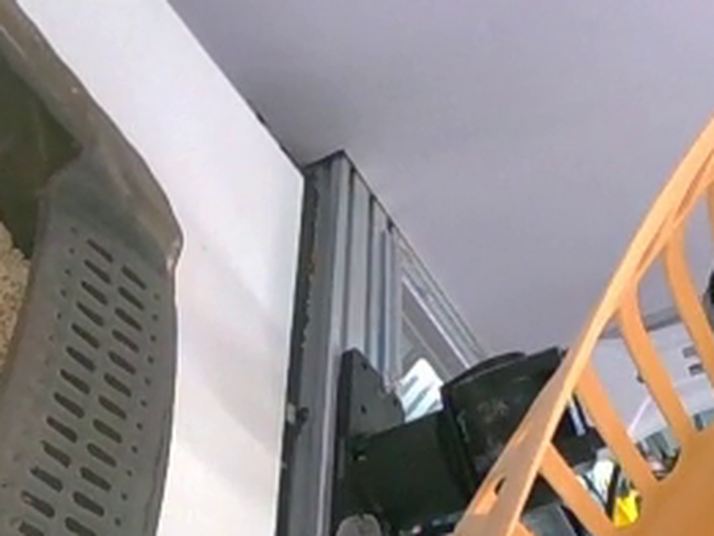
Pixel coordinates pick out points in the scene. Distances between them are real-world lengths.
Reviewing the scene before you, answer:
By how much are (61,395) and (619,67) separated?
59.9 centimetres

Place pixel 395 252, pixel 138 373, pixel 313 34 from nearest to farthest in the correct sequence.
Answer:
pixel 138 373 < pixel 313 34 < pixel 395 252

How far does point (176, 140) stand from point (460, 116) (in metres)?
0.29

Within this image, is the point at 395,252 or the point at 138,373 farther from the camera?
the point at 395,252

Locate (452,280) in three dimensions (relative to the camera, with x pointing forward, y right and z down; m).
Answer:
(0.961, 0.087, 0.012)

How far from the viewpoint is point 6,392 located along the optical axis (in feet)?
1.05

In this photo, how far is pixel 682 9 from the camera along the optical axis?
0.79 metres

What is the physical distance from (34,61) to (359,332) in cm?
39.6

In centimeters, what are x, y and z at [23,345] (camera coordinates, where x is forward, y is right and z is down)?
(33.5, -10.2, 2.5)

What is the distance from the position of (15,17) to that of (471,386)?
32.9 centimetres

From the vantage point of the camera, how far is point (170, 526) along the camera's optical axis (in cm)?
47.2

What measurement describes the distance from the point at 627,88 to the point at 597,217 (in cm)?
12.4

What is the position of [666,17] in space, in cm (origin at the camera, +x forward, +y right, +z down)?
(79.5, 22.8, -18.2)

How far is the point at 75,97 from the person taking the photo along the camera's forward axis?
395mm

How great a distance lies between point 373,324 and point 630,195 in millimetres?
267

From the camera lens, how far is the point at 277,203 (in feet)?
2.40

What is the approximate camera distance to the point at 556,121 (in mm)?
858

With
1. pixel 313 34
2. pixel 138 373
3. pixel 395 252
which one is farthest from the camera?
pixel 395 252

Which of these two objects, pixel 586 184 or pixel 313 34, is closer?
pixel 313 34

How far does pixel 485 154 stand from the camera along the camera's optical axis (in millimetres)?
879

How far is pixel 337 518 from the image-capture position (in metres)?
0.60

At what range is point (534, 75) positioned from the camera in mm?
832
